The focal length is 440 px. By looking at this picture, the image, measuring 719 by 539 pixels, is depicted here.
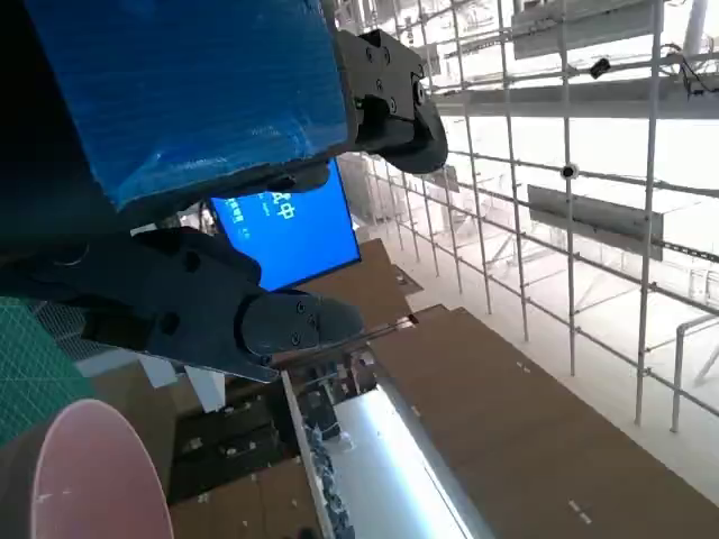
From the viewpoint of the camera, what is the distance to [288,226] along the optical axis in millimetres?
1181

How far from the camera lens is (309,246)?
1218 mm

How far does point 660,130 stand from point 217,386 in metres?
2.712

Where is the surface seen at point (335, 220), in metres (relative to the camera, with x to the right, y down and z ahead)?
(-0.063, -0.143, 1.220)

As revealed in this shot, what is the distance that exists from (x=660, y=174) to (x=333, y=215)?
2321 millimetres

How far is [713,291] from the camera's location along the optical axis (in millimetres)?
2531

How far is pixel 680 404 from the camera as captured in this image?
270.0 centimetres

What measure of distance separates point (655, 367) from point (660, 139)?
144.9 centimetres

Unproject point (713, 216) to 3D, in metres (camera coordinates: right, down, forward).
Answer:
(1.942, -0.307, 2.380)

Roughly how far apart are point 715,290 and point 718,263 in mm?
194

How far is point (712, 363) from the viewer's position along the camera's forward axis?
2572 mm

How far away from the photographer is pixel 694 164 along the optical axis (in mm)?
2369

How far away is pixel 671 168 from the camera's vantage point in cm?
248.9

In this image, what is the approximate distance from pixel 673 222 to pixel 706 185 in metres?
0.300

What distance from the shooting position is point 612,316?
10.242 ft

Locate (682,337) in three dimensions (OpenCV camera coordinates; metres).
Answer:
(1.995, 0.401, 2.682)

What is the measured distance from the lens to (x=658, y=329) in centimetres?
283.6
